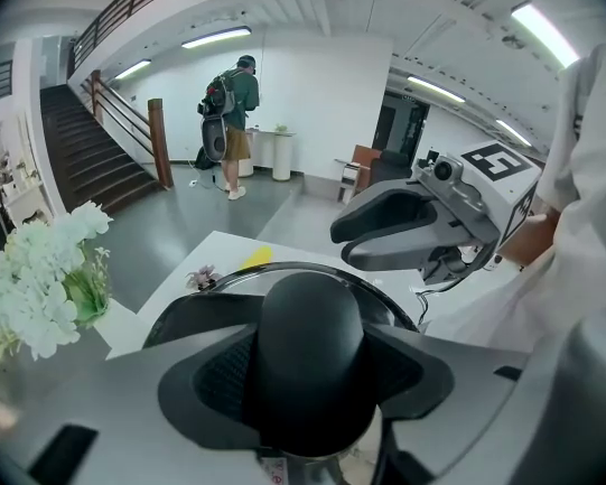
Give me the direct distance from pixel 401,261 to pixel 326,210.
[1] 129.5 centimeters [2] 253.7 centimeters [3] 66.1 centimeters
2

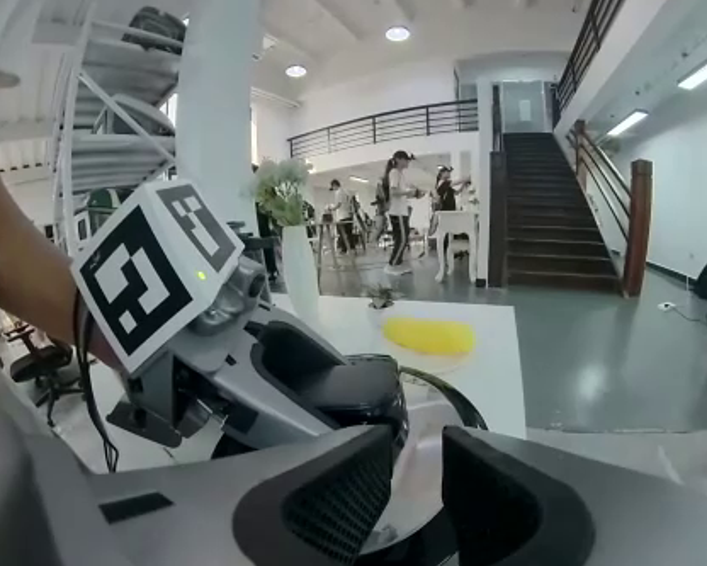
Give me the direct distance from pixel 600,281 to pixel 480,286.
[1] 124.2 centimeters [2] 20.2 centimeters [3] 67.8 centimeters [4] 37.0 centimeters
1

